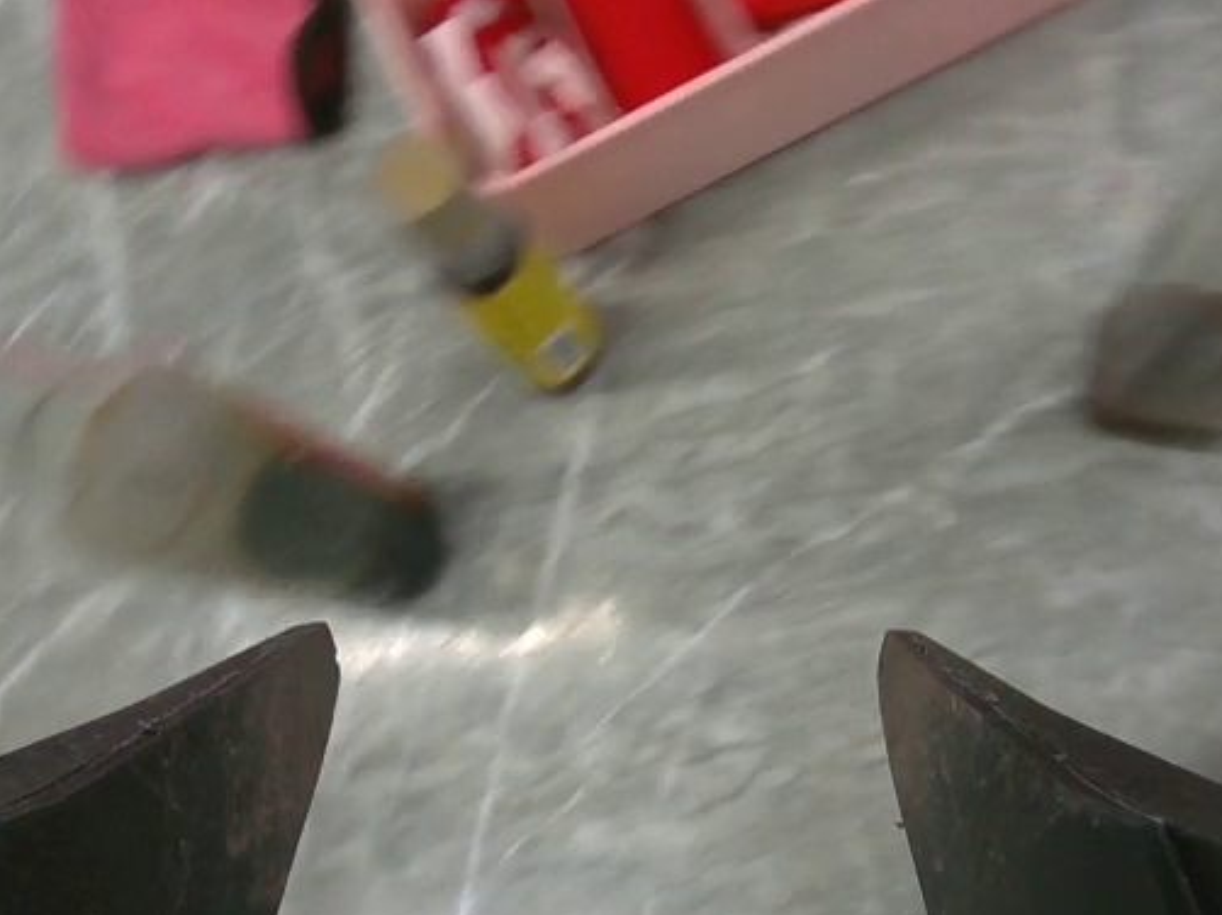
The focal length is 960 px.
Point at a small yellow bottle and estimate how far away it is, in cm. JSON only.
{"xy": [527, 310], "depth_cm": 34.6}
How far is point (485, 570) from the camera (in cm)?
41.7
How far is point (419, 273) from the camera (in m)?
0.447
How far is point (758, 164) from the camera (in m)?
0.423
